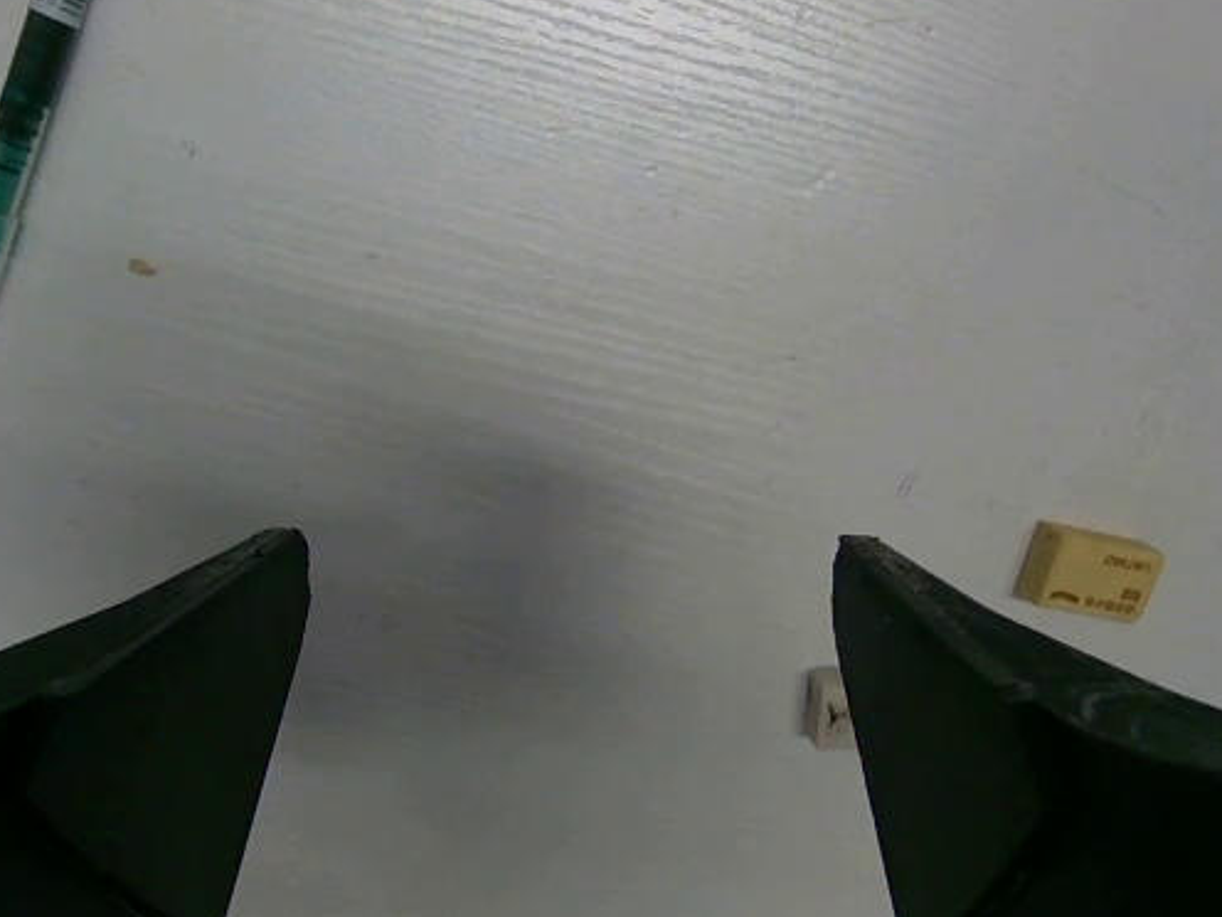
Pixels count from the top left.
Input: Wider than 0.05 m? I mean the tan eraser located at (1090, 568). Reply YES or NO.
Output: NO.
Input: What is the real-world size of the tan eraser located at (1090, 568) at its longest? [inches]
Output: Approximately 1.4 in.
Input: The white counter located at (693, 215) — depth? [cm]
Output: Approximately 23.5 cm.
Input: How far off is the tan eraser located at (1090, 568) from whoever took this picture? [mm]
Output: Approximately 261 mm.
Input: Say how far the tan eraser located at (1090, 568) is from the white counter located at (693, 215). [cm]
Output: Approximately 14.4 cm.
